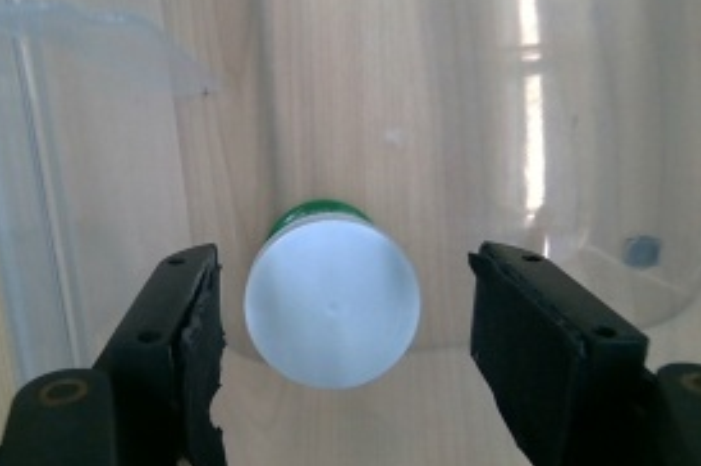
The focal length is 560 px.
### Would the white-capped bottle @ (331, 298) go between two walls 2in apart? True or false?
true

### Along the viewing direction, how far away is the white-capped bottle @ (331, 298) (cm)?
12.5

